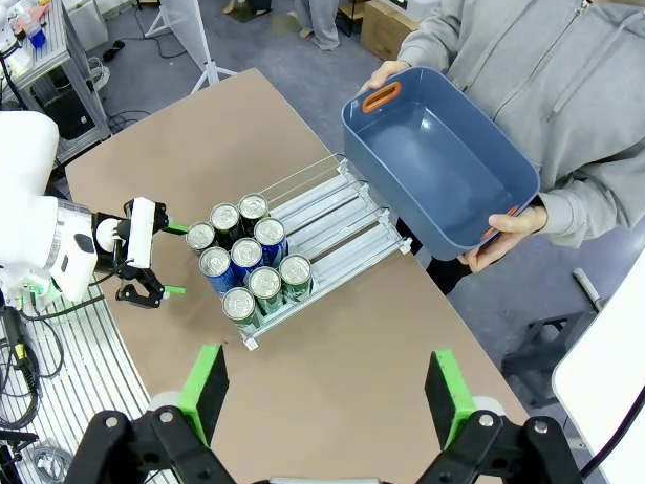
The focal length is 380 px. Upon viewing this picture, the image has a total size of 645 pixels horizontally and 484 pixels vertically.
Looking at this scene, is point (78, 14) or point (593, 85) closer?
point (593, 85)

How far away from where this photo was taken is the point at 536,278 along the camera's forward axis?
172.5 cm

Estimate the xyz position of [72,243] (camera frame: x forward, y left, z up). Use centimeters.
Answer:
(35.0, 27.3, 0.0)

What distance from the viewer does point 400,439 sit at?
61.5cm

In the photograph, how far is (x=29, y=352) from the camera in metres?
0.738

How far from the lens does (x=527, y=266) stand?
1747 millimetres

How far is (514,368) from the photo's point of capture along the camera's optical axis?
1.482 metres

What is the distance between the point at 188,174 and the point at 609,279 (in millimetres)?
2214

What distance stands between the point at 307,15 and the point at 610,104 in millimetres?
2180

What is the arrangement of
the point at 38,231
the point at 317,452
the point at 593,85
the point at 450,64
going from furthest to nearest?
the point at 450,64 → the point at 317,452 → the point at 593,85 → the point at 38,231

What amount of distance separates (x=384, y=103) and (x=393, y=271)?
12.98 inches

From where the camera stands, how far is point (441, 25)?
61.4cm

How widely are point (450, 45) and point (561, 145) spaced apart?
29.0cm

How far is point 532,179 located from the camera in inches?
20.22

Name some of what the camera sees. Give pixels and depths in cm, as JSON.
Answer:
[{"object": "dark blue tub", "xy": [437, 169], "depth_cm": 60.5}]

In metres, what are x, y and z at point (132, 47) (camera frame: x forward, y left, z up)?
(2.250, 1.377, 1.428)

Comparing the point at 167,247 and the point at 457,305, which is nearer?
the point at 167,247

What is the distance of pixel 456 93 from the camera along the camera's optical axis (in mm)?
560
